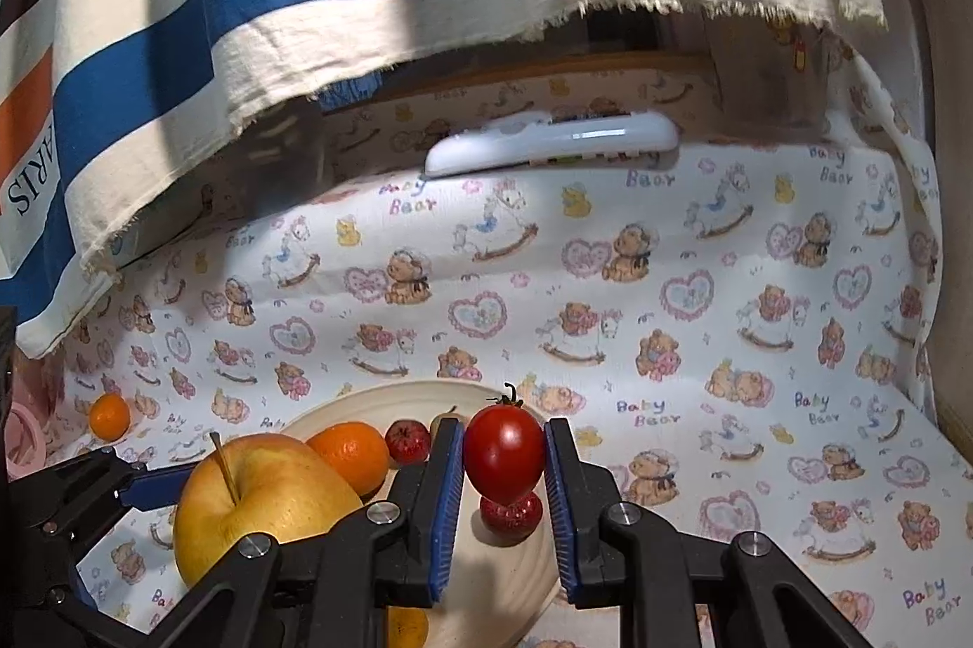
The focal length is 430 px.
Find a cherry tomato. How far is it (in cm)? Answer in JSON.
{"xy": [503, 442], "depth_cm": 11.3}
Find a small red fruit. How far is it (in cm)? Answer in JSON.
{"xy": [409, 439], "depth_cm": 22.4}
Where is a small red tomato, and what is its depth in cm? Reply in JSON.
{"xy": [514, 521], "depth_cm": 17.1}
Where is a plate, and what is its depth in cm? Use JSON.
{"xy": [499, 588], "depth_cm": 15.6}
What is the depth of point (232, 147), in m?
0.24
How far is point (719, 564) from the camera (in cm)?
6.6
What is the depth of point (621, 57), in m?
0.31
